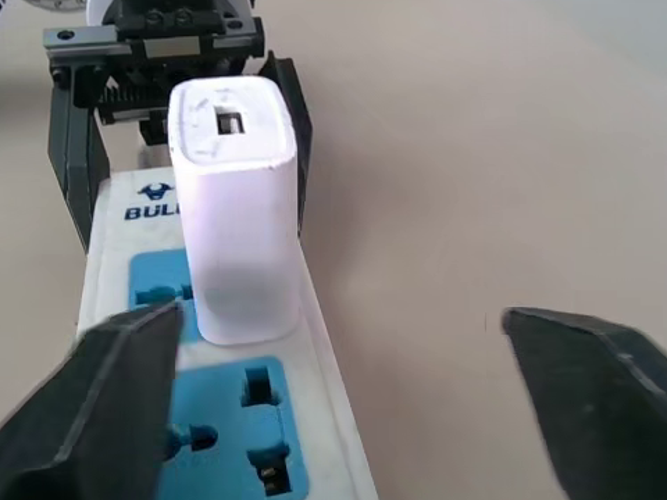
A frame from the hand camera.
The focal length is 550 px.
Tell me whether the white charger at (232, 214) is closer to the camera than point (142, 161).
yes

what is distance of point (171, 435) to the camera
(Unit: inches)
About 4.0in from the camera.

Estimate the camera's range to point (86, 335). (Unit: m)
0.074m, roughly.

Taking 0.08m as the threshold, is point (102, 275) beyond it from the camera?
yes

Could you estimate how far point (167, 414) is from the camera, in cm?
About 8.9cm.

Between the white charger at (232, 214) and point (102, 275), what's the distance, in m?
Close to 0.054m.

